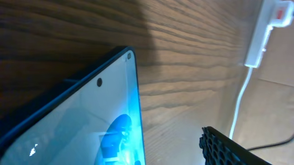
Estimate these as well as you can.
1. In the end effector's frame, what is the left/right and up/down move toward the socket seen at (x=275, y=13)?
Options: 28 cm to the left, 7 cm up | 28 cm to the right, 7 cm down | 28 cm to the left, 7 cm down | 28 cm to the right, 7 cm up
28 cm to the right, 7 cm up
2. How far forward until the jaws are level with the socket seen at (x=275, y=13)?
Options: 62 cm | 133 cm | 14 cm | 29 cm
29 cm
